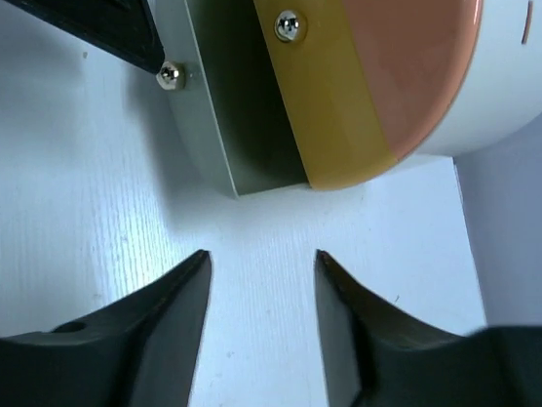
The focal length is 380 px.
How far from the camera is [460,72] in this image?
7.57 inches

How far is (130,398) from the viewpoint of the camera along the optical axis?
0.07m

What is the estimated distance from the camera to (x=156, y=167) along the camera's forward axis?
33.7 centimetres

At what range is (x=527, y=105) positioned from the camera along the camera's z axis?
0.891 ft

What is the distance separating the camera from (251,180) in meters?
0.29

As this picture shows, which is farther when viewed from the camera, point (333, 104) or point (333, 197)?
point (333, 197)

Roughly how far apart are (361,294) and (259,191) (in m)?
0.18

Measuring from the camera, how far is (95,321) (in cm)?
8.1

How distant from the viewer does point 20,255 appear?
0.27 m

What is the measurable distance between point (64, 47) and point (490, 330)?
1.215 ft

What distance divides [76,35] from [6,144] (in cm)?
14.9

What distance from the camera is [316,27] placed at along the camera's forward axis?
0.25m

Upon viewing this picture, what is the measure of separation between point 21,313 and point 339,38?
28.3cm

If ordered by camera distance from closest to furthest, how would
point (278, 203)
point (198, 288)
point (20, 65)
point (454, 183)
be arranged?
point (198, 288) → point (20, 65) → point (278, 203) → point (454, 183)

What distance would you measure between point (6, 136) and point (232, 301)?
0.723ft

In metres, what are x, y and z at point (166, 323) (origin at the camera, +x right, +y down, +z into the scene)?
(-0.025, 0.029, 0.091)

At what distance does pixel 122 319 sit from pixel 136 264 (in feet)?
0.80

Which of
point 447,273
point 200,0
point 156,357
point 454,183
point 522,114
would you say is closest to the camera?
point 156,357

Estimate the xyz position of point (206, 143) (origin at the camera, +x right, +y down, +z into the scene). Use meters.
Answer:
(-0.047, -0.044, 0.283)

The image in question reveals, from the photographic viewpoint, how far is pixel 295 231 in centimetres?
39.8

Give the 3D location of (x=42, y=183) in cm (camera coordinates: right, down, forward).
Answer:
(-17.2, -1.5, 28.9)

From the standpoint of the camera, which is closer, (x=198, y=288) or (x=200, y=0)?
(x=198, y=288)

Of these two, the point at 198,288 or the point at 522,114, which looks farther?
the point at 522,114
